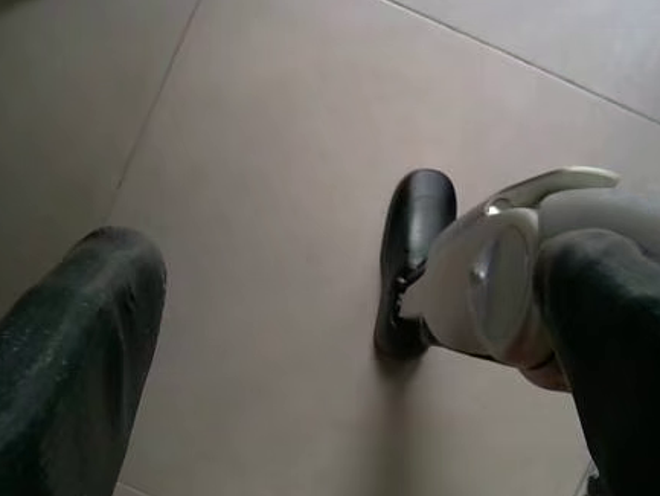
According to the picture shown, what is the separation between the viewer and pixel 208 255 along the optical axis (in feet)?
2.16

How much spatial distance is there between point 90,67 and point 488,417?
0.56 meters

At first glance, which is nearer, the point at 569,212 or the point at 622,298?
the point at 622,298

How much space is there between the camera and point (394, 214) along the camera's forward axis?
0.64 metres

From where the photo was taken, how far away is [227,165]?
65.1cm

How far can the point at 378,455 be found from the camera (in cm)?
66.8

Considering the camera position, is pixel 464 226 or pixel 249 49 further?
pixel 249 49

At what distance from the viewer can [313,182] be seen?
65.2 centimetres

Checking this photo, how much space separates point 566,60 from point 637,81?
0.252 ft

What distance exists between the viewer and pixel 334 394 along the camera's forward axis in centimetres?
66.5

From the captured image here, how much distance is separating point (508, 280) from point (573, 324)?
0.19 metres

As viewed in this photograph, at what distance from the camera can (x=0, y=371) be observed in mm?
60

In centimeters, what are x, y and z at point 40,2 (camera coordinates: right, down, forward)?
(-30.8, -26.1, 63.6)

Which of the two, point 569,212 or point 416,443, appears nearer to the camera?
point 569,212

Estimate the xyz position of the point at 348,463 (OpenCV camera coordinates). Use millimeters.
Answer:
(19, 231, 669)

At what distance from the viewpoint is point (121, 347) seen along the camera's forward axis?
0.258 feet

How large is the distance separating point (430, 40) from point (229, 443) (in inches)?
18.90

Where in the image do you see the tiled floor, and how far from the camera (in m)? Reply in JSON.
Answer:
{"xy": [322, 70], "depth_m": 0.644}
